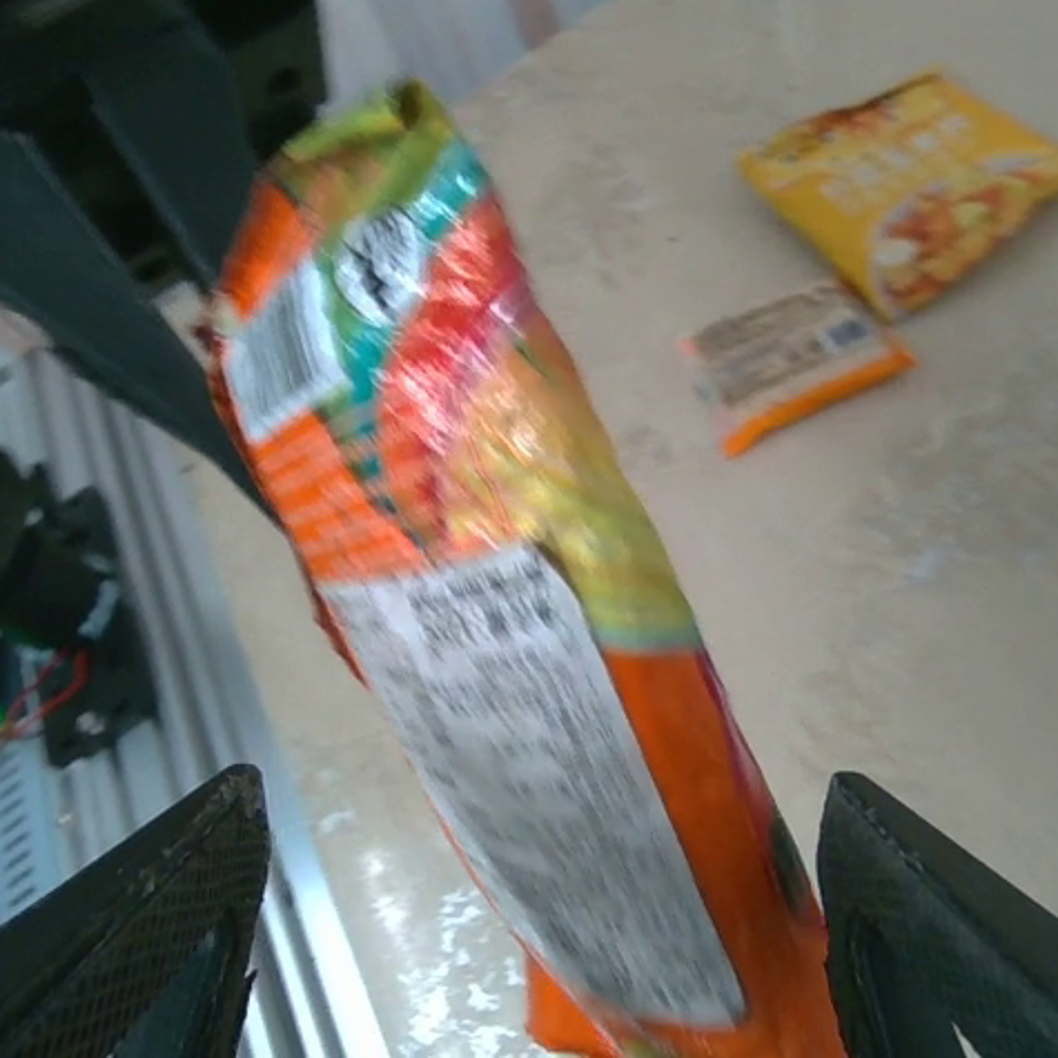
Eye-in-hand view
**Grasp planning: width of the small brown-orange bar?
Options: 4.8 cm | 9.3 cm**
9.3 cm

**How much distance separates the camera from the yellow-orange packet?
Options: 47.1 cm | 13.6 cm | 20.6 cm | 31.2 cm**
47.1 cm

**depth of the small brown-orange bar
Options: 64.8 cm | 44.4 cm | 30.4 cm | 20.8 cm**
44.4 cm

